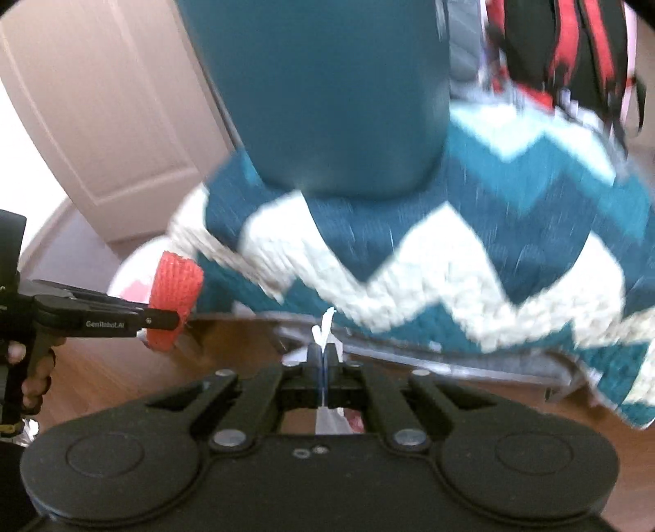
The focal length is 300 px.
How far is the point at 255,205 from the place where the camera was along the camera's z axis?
1.028ft

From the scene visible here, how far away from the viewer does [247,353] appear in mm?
662

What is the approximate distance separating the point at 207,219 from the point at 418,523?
13.39 inches

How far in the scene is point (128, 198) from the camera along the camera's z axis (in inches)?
35.48

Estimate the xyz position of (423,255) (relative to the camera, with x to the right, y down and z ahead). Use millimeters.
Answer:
(84, -19, 242)

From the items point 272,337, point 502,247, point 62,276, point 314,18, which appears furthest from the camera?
point 62,276

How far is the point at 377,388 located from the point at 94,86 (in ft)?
3.269

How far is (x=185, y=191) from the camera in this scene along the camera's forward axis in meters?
0.882

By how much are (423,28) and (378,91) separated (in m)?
0.065

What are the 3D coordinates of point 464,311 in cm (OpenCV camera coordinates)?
(13.7, 3.2, 27.2)

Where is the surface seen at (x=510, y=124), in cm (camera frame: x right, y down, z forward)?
(26.5, -21.8, 33.0)

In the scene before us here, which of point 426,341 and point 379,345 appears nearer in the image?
point 426,341

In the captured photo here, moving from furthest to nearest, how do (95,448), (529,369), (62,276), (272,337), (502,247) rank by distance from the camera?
(62,276), (272,337), (529,369), (502,247), (95,448)

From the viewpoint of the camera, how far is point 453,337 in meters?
0.317

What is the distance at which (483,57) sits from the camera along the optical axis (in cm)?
33.5

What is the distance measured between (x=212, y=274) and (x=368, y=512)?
38.9 cm

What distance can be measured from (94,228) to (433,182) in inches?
52.66

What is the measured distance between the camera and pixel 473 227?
23.6 cm

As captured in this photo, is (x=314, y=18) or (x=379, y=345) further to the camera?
(x=379, y=345)

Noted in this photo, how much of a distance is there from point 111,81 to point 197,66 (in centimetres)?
27.1

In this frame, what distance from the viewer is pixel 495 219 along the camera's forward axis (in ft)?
0.770

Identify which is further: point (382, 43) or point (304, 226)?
point (304, 226)

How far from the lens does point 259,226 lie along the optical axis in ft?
0.972
